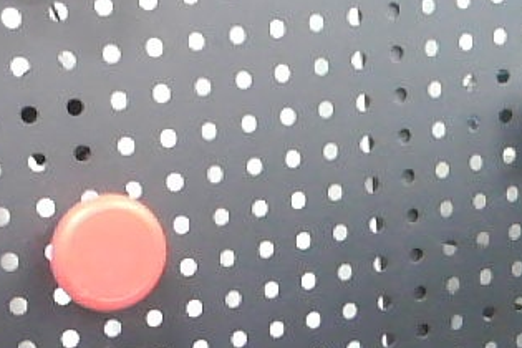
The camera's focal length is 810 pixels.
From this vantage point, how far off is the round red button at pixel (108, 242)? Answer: about 268 mm
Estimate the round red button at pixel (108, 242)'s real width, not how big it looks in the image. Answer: about 38 mm
